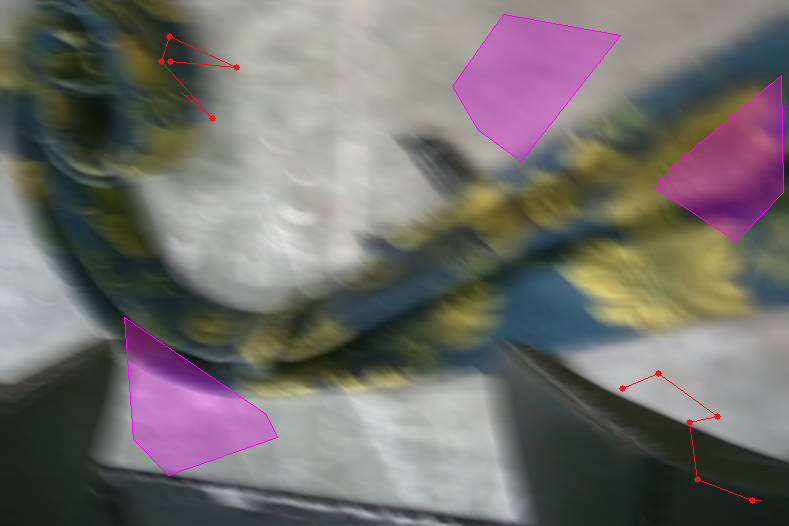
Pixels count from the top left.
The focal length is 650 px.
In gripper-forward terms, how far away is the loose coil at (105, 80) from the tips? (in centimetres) Roughly 14.6 centimeters.
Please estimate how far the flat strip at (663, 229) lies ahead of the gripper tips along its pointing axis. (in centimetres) Roughly 3.4 centimeters.
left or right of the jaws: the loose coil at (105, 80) Left.
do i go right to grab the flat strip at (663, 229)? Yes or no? Yes.
